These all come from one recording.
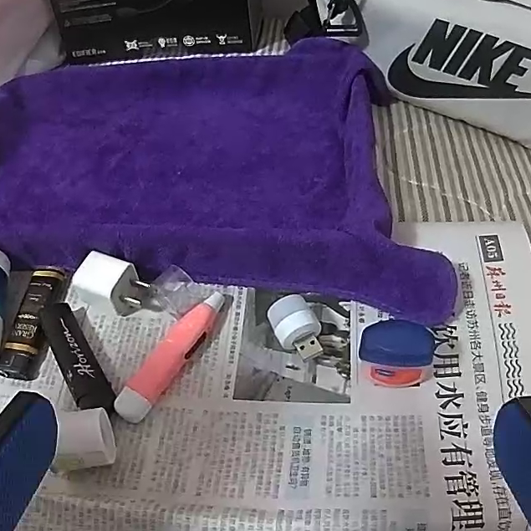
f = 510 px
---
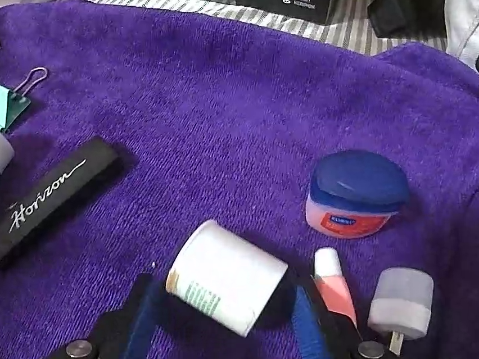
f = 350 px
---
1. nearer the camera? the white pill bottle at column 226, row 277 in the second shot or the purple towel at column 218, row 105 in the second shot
The white pill bottle, I think.
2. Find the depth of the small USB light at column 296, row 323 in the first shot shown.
Its depth is about 0.260 m.
